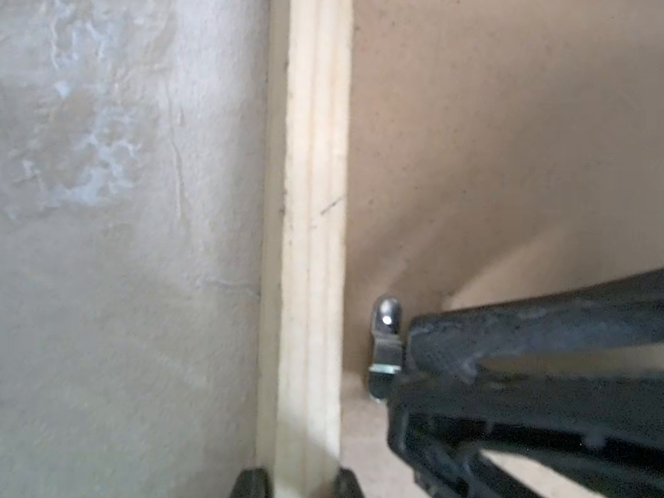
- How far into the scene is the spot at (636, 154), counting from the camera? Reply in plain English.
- It's about 0.142 m away.
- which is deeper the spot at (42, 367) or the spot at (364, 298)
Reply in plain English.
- the spot at (364, 298)
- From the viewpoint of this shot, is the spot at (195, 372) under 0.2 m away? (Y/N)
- Y
